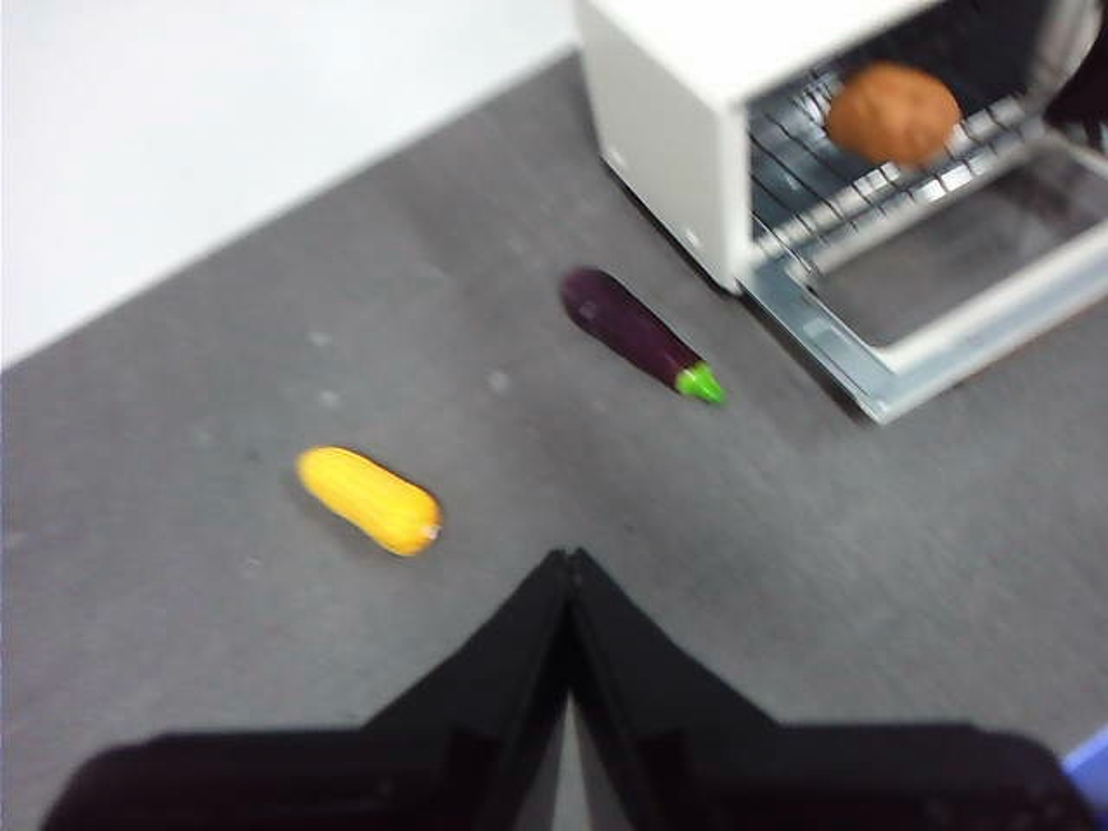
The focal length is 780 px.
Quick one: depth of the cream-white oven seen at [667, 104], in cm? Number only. 50.7
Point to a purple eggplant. [639, 329]
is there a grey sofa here No.
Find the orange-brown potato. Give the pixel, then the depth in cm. [894, 115], 52.6 centimetres
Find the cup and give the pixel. Not in the image.
